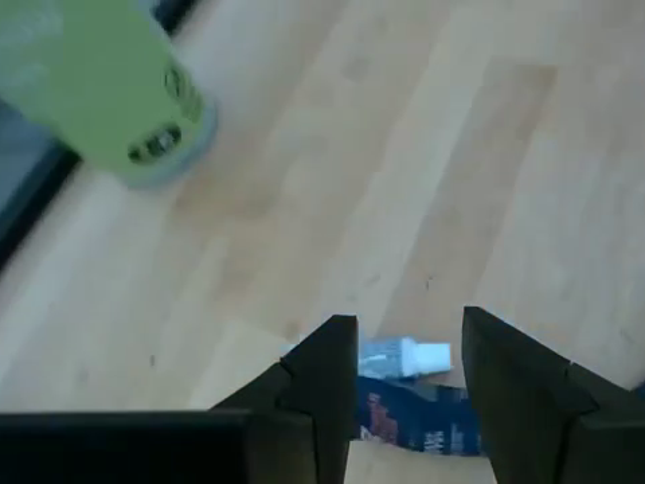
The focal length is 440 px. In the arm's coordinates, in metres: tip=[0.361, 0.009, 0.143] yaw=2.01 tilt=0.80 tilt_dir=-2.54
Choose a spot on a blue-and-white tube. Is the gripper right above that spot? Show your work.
Blue-and-white tube: at (403, 359)
Where the gripper would land: (429, 390)
Offset right in the image ~ -0.013 m
Offset up in the image ~ 0.017 m
Image right, in the arm's axes = (cos(yaw), sin(yaw)) = (cos(2.01), sin(2.01)) = (-0.425, 0.905)
Image up, in the arm's axes = (-sin(yaw), cos(yaw)) = (-0.905, -0.425)
Move = offset right * image right + offset up * image up = -0.013 * (-0.425, 0.905) + 0.017 * (-0.905, -0.425) = (-0.010, -0.019) m
Goal = tip + move = (0.361, 0.009) + (-0.010, -0.019) = (0.351, -0.010) m
Distance to move = sqrt((-0.010)**2 + (-0.019)**2) = 0.021 m
Lined up (within 0.02 m)? 0.021 >= 0.02, so no
